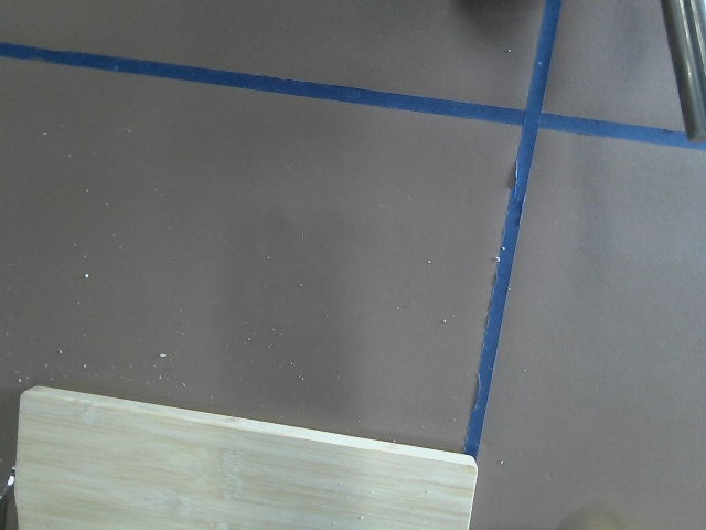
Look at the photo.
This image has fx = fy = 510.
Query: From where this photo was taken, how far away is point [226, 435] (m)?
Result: about 0.363 metres
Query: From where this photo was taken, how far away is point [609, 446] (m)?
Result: about 0.357 metres
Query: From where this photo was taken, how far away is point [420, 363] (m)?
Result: about 0.362 metres
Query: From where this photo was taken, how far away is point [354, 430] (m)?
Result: about 0.370 metres
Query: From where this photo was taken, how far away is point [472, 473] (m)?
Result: about 0.354 metres
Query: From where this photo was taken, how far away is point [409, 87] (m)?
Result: about 0.343 metres
